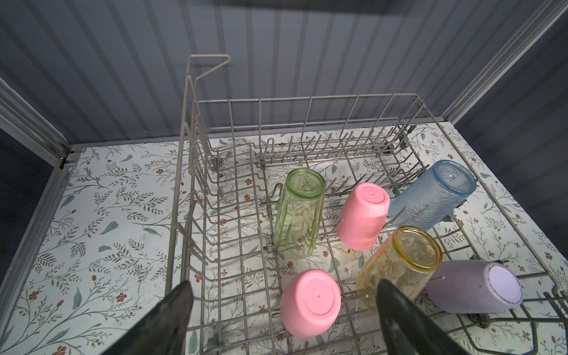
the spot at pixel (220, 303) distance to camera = 14 inches
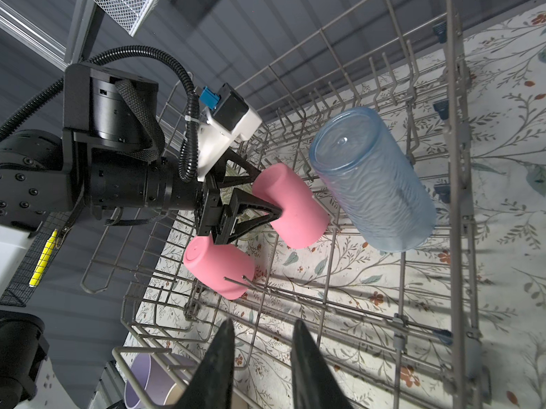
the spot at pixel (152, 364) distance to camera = 15 inches
